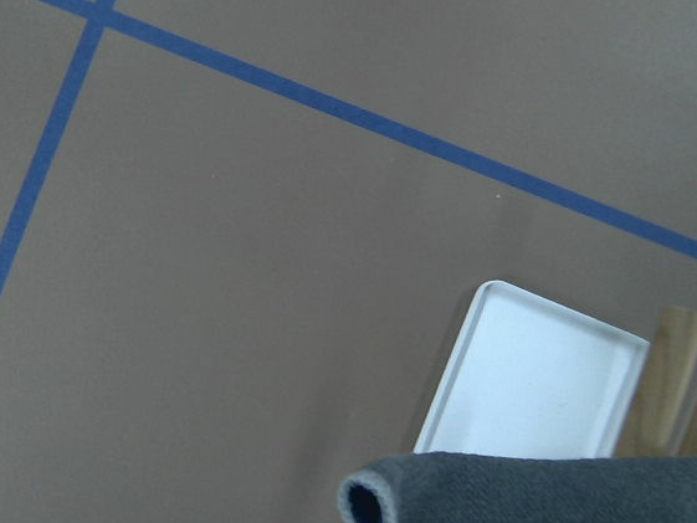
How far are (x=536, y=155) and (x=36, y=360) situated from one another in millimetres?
305

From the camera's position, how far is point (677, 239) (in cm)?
34.5

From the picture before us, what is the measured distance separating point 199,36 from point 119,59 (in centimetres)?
4.6

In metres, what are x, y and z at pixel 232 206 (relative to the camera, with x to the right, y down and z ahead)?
(-0.065, -0.031, 0.325)

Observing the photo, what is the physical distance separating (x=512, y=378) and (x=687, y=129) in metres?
0.180

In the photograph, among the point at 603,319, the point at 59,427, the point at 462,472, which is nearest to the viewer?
the point at 462,472

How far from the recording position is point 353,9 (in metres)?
0.332

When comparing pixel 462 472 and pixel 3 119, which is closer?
pixel 462 472

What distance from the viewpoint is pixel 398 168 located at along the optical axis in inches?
13.09

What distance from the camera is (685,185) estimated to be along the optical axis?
0.347m

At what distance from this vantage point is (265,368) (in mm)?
324

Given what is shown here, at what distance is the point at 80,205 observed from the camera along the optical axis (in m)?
0.317

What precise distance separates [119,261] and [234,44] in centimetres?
13.8

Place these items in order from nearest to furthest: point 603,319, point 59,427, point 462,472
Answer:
point 462,472 < point 59,427 < point 603,319

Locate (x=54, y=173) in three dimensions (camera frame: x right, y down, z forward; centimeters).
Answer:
(-16.3, -4.9, 31.6)

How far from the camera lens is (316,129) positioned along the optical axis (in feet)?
1.079

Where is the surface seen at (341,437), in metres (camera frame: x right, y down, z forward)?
(-0.004, 0.100, 0.327)

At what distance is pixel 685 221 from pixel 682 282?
0.036 meters

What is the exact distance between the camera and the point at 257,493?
1.058 ft

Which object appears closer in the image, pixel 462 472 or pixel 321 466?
pixel 462 472

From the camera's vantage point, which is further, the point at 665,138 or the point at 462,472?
the point at 665,138

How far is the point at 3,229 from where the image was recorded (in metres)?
0.313

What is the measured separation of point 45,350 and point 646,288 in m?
0.345
